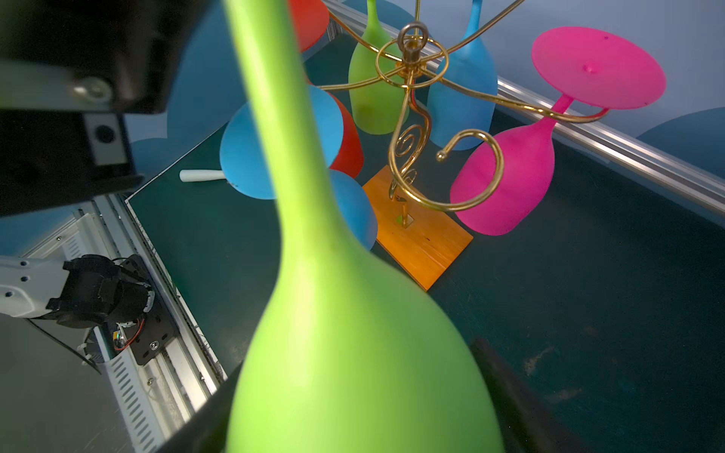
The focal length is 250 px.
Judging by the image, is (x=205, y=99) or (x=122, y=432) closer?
(x=122, y=432)

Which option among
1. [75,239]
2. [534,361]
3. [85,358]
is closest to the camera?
[534,361]

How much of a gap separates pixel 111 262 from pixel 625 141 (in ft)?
2.814

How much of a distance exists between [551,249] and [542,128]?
0.318 m

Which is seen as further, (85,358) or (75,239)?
(75,239)

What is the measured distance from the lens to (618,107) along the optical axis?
5.72 inches

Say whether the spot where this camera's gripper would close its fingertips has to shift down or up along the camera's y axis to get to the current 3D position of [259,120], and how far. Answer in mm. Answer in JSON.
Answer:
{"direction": "up", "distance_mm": 67}

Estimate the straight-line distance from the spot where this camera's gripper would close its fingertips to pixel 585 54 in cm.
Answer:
22.0

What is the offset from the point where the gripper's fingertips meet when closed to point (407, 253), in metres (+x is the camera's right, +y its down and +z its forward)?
(0.076, 0.023, 0.350)

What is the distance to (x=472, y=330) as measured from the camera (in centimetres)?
39.6

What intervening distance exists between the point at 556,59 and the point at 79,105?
233 millimetres

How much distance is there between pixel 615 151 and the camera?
1.423 feet

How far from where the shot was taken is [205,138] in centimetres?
70.0

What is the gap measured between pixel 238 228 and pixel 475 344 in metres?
0.527

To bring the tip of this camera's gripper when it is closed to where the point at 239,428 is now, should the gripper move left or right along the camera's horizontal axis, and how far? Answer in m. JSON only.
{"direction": "left", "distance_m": 0.028}

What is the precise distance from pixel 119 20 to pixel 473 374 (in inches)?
4.89

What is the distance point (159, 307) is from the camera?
465mm

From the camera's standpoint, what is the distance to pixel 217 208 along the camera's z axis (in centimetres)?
55.5

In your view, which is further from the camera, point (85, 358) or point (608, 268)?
point (85, 358)

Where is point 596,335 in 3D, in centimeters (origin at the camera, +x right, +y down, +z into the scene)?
(34.2, 17.6, 37.5)

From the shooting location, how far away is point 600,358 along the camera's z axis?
36.2cm

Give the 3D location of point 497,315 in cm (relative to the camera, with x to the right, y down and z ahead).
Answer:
(20.9, 15.8, 40.1)

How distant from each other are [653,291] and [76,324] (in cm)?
86.6

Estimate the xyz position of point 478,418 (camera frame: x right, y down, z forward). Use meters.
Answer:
(0.027, 0.048, 0.061)

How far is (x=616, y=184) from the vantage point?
472 mm

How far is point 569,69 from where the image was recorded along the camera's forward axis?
0.161 meters

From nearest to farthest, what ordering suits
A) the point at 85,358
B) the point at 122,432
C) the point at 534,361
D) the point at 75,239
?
1. the point at 534,361
2. the point at 122,432
3. the point at 85,358
4. the point at 75,239
